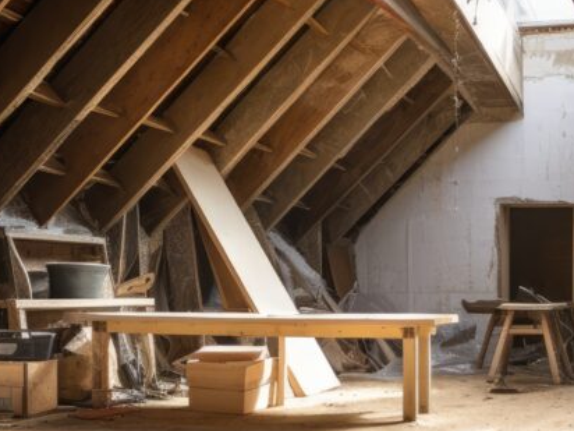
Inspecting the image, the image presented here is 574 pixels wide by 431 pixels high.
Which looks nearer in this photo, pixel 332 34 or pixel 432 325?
pixel 432 325

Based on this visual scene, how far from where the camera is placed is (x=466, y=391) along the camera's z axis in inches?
299

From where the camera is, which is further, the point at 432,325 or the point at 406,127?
the point at 406,127

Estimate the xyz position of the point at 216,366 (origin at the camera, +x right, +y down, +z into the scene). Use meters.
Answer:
(-0.43, 0.94, 6.31)

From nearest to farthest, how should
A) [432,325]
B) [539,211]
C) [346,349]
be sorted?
[432,325] < [346,349] < [539,211]

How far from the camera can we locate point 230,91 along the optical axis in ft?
24.7

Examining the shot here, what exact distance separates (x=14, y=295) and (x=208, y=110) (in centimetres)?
192

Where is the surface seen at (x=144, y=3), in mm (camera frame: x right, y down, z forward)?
(-868, -1299, 6407)

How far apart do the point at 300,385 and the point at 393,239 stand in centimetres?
413

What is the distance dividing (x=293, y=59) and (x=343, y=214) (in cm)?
323

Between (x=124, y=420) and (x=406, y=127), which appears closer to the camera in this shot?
(x=124, y=420)

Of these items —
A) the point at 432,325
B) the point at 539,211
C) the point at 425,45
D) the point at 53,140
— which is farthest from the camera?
the point at 539,211

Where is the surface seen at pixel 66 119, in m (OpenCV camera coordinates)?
(-1.42, -0.62, 6.76)

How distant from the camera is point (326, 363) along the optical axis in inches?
314

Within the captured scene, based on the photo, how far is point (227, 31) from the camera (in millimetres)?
7247

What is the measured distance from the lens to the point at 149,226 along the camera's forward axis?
876 centimetres

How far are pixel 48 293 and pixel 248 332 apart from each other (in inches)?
82.3

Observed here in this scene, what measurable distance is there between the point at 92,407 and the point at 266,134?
3343mm

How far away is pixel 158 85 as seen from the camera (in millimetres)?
7091

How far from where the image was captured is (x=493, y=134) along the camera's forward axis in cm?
1082

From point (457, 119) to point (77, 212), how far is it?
445cm

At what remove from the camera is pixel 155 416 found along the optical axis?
6189mm

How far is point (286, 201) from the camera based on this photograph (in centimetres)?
993
